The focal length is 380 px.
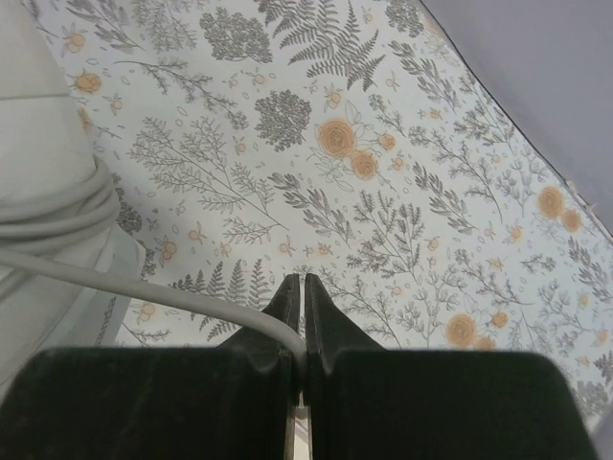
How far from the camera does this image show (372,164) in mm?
407

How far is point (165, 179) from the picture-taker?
35.2 cm

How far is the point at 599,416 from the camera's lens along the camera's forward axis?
0.49 meters

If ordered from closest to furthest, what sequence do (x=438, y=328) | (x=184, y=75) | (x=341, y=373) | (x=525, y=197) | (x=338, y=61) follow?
(x=341, y=373) < (x=184, y=75) < (x=338, y=61) < (x=438, y=328) < (x=525, y=197)

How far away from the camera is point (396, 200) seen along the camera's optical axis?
41.4 centimetres

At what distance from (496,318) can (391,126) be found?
0.852 feet

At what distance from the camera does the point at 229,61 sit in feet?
1.21

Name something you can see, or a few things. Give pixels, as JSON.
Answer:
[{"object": "cord", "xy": [172, 297]}]

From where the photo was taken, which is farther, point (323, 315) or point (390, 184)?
point (390, 184)

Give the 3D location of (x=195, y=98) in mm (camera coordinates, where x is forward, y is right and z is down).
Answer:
(360, -107, -131)

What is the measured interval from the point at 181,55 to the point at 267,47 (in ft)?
0.28

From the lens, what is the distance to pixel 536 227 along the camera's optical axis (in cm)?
46.5

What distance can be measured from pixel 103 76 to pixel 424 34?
0.34 meters

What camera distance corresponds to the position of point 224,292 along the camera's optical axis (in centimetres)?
36.6

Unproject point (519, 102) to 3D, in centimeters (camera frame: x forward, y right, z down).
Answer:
(44.9, 25.6, -15.9)

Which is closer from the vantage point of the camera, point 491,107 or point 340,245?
point 340,245

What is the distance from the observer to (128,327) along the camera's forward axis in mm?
343

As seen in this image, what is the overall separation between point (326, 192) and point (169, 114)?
0.17 m
